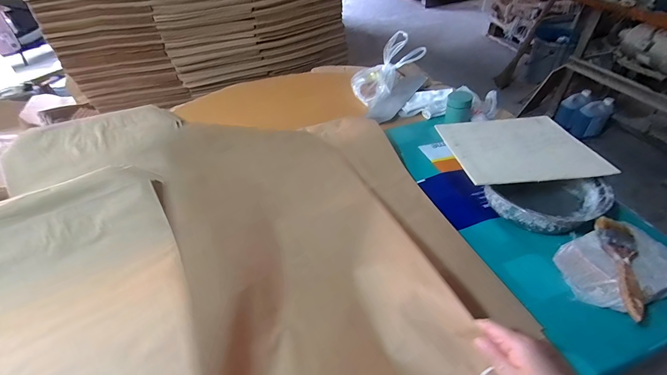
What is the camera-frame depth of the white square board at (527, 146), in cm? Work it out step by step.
Opposite edges: (435, 126), (620, 172)
Real size parallel to the image plane ≈ 40.9 cm
Size in pixels = √((620 - 435)² + (172 - 126)²) = 191 px
Focal length ≈ 320 px
Depth = focal length · real size / size in pixels = 320 · 40.9 / 191 = 68.5 cm
